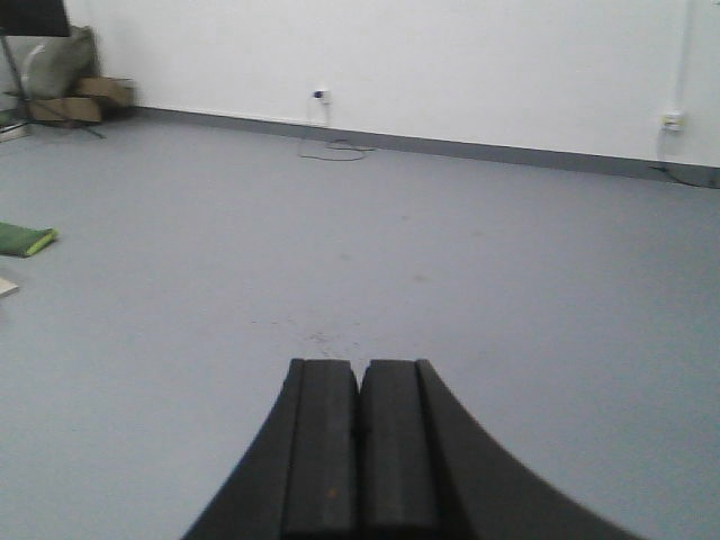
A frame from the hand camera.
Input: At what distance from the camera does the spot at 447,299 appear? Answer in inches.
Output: 74.2 inches.
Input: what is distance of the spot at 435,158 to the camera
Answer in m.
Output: 3.252 metres.
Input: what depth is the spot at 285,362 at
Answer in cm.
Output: 155.8 centimetres.
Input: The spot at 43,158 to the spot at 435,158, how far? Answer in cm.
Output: 255.6 centimetres.
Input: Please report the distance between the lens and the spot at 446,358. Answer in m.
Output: 1.608 metres.
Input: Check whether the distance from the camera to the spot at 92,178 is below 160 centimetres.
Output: No.
